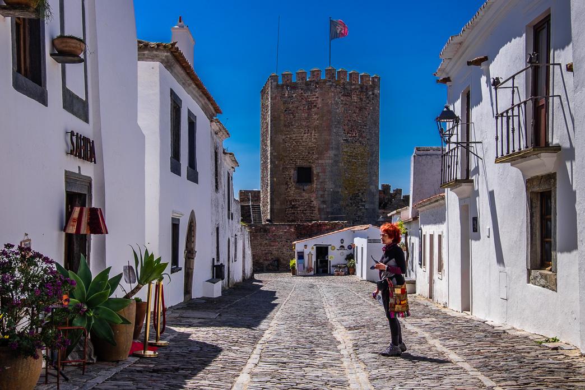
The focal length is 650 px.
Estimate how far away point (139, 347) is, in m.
7.820
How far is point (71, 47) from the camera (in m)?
7.859
